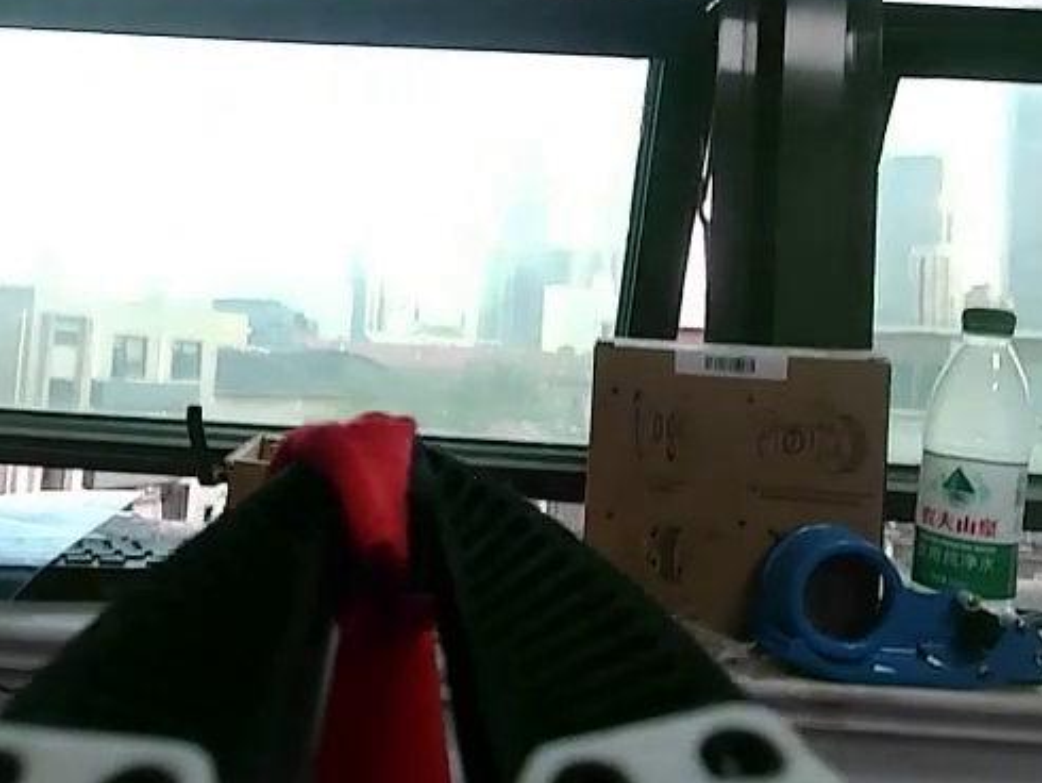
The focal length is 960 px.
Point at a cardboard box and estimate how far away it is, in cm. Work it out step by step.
Position in the image: (726, 447)
Edges: (587, 482), (882, 498)
Apparent span = √((882 − 587)² + (498 − 482)²) = 295 px
Actual span ≈ 18.0 cm
Depth = focal length × actual span ÷ apparent span = 960 × 18.0 ÷ 295 = 58.6 cm
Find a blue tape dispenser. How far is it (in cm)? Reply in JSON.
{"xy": [930, 639], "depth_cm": 57.5}
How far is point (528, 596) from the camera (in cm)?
9.9
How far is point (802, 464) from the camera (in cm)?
60.3
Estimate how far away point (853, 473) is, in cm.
59.7
